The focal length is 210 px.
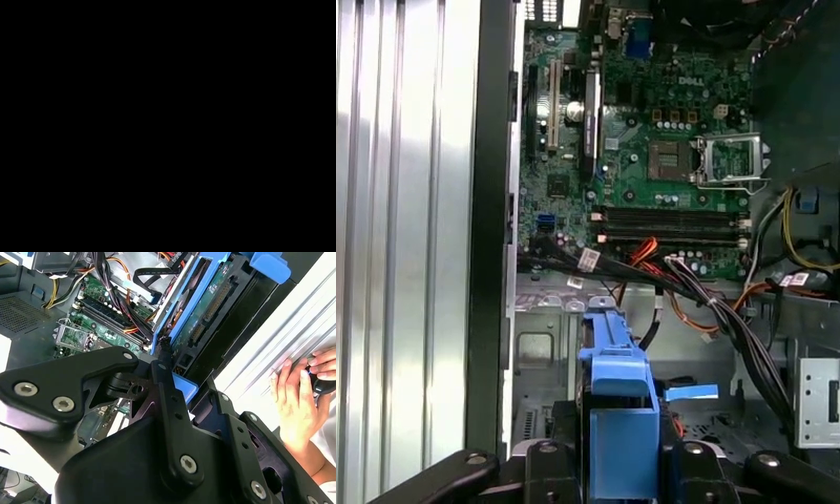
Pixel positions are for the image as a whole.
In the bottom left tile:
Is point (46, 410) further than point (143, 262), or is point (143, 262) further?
point (143, 262)

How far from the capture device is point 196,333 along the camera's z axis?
12.4 cm

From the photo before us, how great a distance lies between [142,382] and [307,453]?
1.751 ft

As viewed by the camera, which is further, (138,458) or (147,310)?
(147,310)

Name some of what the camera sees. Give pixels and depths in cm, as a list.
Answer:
- disk (207, 310): 11.7 cm

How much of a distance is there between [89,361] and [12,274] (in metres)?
0.407

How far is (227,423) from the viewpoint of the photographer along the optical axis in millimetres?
94

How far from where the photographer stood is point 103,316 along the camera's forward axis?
0.389 meters

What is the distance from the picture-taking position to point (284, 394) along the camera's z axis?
427 mm

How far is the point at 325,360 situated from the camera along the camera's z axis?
0.380 meters

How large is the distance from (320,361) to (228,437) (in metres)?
0.401

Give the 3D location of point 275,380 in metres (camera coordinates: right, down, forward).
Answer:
(0.231, 0.008, 0.439)

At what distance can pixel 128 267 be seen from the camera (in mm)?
368

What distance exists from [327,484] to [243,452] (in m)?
0.673

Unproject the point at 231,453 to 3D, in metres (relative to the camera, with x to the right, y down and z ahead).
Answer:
(0.024, 0.029, 0.079)

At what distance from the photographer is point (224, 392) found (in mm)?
476

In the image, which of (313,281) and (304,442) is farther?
(304,442)

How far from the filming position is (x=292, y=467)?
8.8 centimetres
